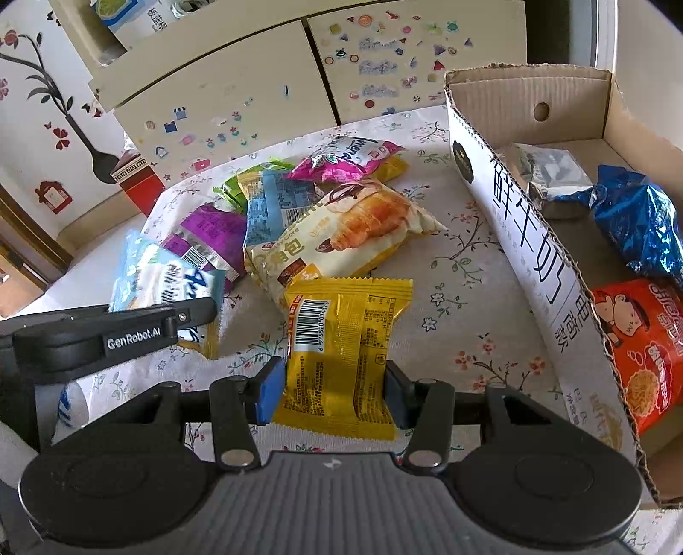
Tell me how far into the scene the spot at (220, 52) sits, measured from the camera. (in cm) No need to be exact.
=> 26 centimeters.
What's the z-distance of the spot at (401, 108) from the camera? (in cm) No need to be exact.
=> 34 centimeters.
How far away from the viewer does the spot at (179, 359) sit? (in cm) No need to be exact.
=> 22 centimeters.
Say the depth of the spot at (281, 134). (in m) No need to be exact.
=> 0.36 meters.
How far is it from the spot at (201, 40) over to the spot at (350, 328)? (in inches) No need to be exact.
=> 14 inches.
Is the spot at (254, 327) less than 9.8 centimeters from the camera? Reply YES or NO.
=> NO.
